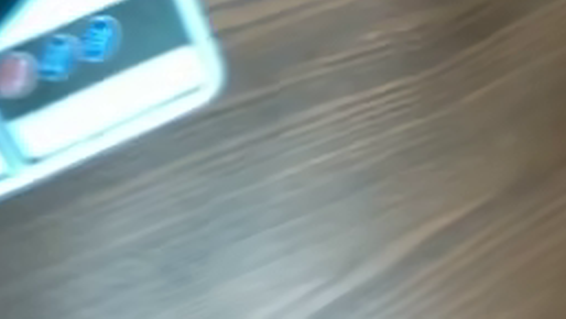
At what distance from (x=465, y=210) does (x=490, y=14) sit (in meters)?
0.092

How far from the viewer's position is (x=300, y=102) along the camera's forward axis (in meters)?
0.288

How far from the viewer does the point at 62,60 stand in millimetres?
238

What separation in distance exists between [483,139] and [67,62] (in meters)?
0.182

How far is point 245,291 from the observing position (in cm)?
31.1

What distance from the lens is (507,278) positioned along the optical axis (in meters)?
0.353

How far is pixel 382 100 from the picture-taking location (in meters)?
0.298

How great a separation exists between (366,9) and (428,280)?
0.135m

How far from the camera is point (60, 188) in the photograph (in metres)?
0.272

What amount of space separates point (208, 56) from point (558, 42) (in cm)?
16.3

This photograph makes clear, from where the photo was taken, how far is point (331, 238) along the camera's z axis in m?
0.314

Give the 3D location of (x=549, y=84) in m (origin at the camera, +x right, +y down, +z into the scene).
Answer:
(0.124, -0.035, 0.321)

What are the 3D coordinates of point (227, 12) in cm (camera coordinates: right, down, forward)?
(-2.0, -5.5, 26.7)

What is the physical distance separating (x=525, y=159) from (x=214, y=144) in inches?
5.88

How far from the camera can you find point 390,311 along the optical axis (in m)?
0.339

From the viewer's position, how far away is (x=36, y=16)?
0.230m

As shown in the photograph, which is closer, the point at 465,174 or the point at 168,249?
the point at 168,249

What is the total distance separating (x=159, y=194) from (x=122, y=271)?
0.035 meters

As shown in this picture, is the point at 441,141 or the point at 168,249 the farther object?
the point at 441,141

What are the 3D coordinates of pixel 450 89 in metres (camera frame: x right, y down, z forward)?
(0.073, -0.031, 0.306)
